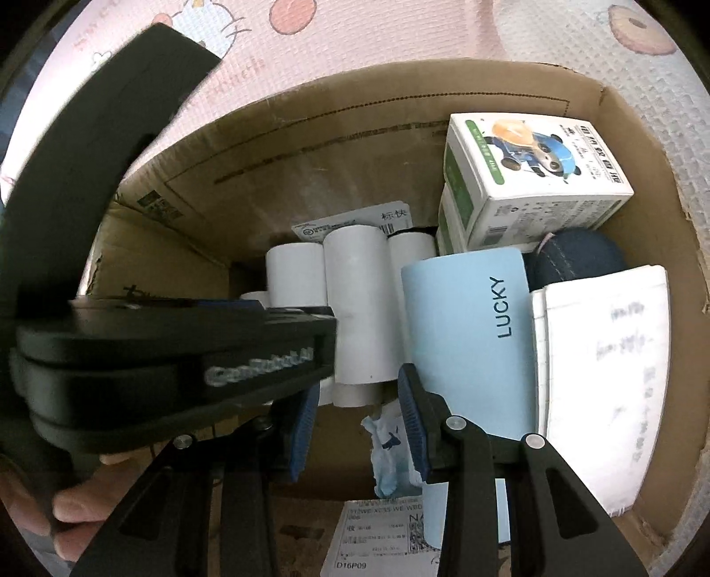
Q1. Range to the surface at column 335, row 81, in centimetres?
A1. 12.6 cm

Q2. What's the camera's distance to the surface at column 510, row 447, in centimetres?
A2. 6.0 cm

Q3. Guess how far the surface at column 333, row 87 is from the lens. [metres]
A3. 0.130 m

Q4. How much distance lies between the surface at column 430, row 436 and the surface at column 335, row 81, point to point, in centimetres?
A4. 18.2 cm

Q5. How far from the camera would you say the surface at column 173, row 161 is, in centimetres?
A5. 15.6 cm

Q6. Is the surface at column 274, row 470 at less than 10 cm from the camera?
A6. yep

